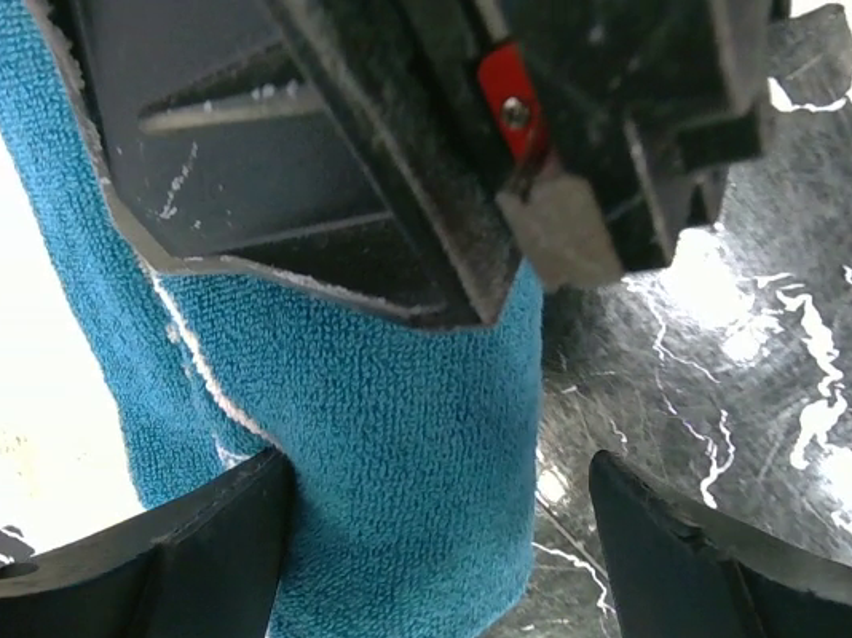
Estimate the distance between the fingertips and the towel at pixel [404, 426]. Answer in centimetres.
3.3 cm
